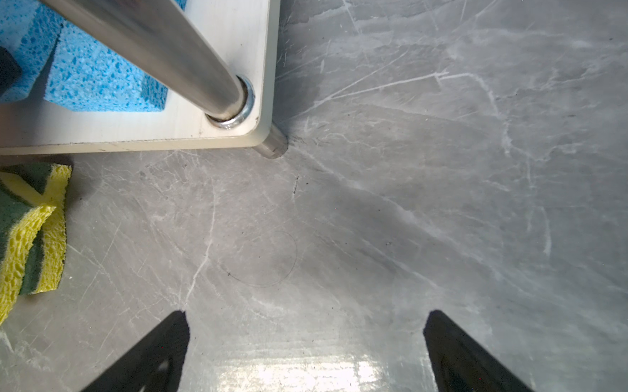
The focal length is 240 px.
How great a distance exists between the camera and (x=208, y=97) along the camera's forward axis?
109 millimetres

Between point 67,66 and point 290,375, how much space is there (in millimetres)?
235

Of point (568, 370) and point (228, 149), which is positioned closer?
point (568, 370)

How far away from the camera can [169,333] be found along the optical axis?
0.272 ft

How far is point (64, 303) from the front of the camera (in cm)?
22.1

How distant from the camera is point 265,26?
13.3 cm

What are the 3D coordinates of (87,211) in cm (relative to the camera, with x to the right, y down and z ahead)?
(-21.9, 1.3, 22.9)

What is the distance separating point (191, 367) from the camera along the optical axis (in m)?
0.187

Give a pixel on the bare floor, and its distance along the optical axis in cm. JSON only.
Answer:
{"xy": [456, 164], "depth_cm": 16.4}

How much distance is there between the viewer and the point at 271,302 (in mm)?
179

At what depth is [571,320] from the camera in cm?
14.1

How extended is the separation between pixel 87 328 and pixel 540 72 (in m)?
0.399

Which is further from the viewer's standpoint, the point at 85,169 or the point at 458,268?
the point at 85,169

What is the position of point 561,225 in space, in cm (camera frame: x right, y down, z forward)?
(14.8, 1.6, 14.7)

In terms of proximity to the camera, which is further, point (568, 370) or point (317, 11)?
point (317, 11)

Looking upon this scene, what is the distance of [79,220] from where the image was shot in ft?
0.754

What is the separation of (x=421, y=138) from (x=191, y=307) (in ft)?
0.699

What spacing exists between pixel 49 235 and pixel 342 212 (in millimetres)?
267
